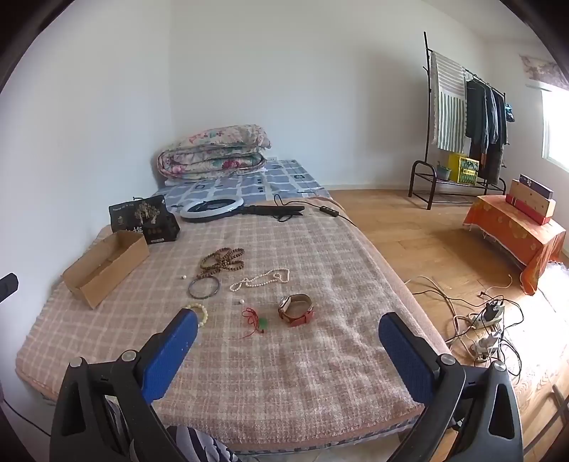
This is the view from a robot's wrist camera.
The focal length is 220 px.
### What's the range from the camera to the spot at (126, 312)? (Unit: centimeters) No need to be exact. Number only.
36

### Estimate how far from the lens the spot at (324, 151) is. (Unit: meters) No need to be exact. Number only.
1.81

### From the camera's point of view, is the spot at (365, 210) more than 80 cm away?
yes

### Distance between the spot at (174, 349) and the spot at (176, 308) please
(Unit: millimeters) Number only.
351

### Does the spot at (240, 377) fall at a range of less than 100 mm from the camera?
no

